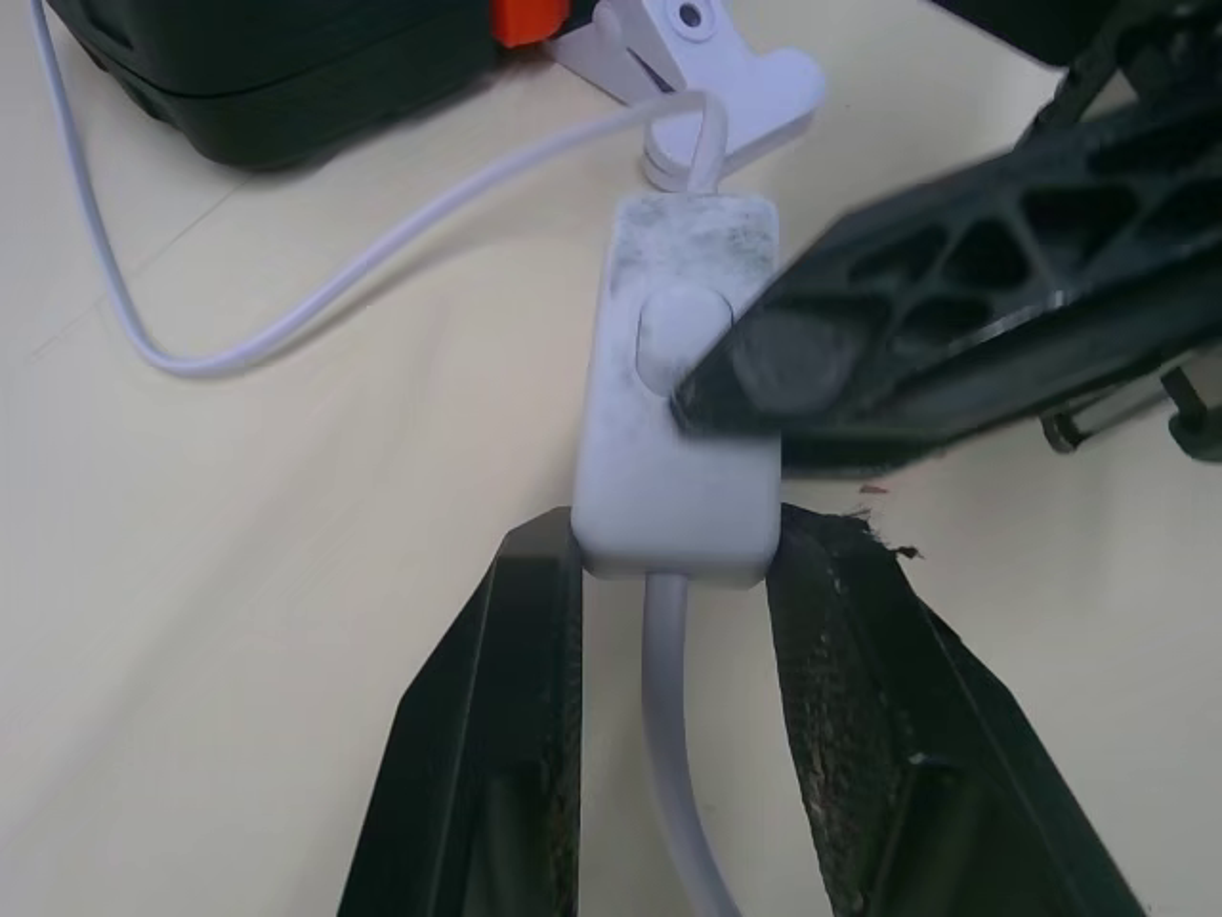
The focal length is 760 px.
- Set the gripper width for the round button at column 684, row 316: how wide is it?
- 1.3 cm.
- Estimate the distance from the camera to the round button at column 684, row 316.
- 8.9 cm.
